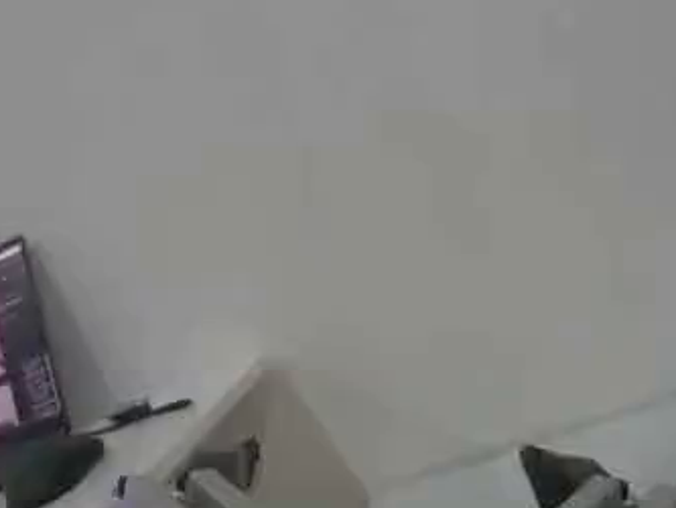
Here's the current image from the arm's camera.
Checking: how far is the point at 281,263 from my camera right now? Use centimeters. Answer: 77.5cm.
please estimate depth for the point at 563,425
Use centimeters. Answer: 73.0cm.
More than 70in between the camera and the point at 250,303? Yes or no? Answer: No.
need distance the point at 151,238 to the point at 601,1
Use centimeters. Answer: 55.1cm.
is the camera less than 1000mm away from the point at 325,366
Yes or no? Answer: Yes.
